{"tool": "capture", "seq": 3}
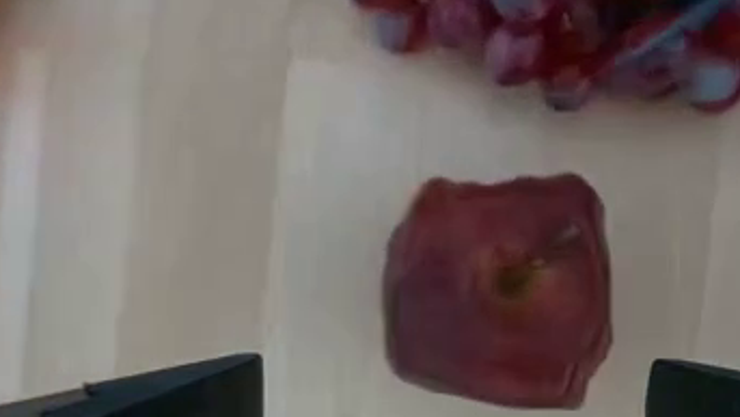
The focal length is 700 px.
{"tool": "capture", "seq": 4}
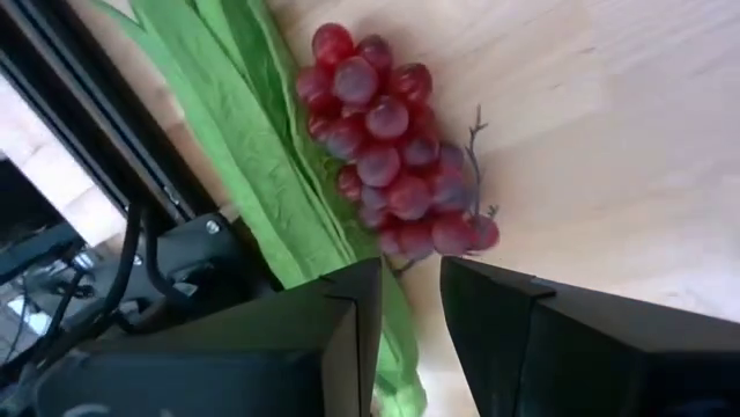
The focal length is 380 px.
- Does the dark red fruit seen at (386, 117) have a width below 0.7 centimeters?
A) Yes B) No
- B
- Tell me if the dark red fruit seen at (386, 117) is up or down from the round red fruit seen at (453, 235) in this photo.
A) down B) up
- B
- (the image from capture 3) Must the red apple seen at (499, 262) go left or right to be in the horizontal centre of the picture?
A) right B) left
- B
